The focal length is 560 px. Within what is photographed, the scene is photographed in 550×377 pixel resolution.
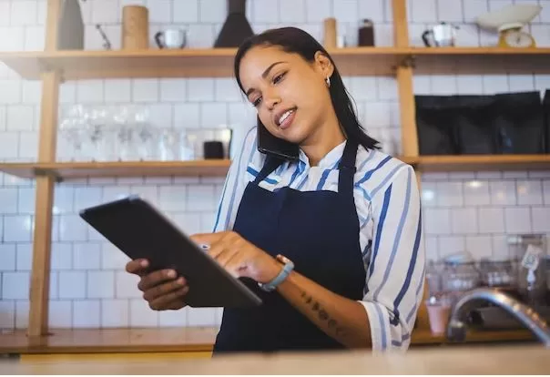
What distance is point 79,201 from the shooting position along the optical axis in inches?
63.5

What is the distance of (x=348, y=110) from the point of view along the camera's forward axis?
0.93 meters

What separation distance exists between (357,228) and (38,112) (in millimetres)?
1191

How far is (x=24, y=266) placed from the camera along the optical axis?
1.60 meters

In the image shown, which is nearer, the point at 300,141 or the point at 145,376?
the point at 145,376

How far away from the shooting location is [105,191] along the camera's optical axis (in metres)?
1.62

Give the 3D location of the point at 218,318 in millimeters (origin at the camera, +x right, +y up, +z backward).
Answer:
(-161, -373, -1607)

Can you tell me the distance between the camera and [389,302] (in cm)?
74

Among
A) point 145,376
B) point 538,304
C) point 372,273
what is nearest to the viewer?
point 145,376

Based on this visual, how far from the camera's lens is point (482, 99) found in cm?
161

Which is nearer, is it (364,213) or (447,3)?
(364,213)

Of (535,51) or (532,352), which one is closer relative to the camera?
(532,352)

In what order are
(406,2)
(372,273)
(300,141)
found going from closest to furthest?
(372,273) → (300,141) → (406,2)

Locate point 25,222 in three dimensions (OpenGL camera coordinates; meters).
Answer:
(-0.72, -0.10, -1.61)

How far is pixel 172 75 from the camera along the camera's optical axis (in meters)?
1.65

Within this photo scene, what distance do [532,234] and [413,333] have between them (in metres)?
0.55

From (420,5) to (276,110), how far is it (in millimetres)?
1067

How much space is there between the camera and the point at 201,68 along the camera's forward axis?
62.8 inches

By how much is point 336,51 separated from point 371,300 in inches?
34.5

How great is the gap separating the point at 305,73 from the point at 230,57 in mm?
656

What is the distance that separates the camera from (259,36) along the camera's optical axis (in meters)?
0.88

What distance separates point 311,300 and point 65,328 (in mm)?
1113

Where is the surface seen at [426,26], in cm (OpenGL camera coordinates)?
(46, 49, -170)
